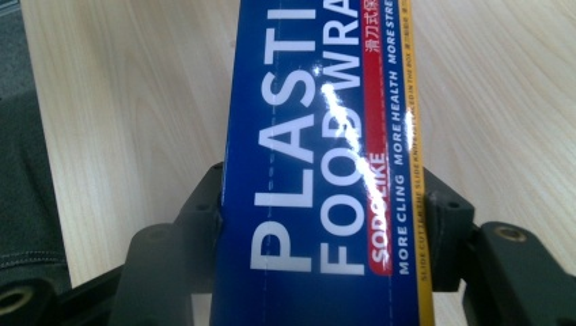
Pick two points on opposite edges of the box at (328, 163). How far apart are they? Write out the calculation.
Real span ≈ 4.5 cm
Opposite edges: (226, 163), (421, 163)
Span in pixels = 421 - 226 = 195 px
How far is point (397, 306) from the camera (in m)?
0.061
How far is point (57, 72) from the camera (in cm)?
22.4
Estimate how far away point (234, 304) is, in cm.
6.3
